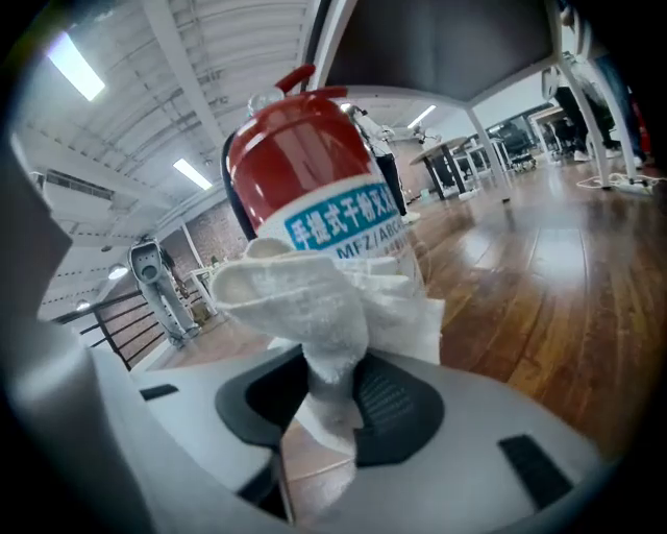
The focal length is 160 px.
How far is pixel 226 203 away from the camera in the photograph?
3.523 metres

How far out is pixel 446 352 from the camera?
0.235 m

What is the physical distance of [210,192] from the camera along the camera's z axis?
3123 mm

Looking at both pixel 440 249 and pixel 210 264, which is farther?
pixel 210 264

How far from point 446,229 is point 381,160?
3.523 ft

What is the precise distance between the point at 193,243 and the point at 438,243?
4941 mm

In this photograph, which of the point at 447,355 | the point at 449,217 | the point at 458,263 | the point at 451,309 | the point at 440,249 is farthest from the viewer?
the point at 449,217

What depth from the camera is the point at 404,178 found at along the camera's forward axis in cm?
467.5

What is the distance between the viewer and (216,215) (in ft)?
11.345

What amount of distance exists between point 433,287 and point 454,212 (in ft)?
3.589

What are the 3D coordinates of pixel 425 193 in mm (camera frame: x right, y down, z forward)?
(2605, -1982, 3803)

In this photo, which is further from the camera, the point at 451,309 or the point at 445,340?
the point at 451,309

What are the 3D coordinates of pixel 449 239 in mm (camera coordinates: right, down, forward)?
(592, -127, 682)

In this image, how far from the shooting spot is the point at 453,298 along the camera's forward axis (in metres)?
0.347

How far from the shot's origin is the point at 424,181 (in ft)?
16.172

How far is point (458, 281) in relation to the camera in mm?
395

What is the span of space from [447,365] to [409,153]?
665.0 cm
